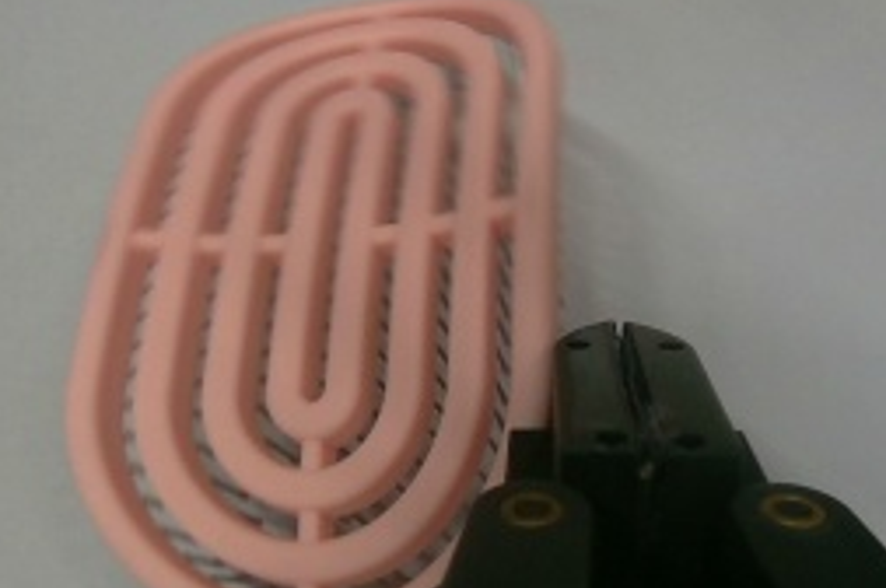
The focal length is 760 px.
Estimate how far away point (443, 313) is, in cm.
11.9
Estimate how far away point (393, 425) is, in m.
0.103
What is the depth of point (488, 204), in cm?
12.3
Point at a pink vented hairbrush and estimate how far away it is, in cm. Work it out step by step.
Position in the image: (316, 327)
Edge pixels: (85, 316), (555, 316)
Apparent size = 555 − 85 = 470 px
Actual size ≈ 7.5 cm
Distance from the camera = focal length × actual size / apparent size = 760 × 7.5 / 470 = 12.1 cm
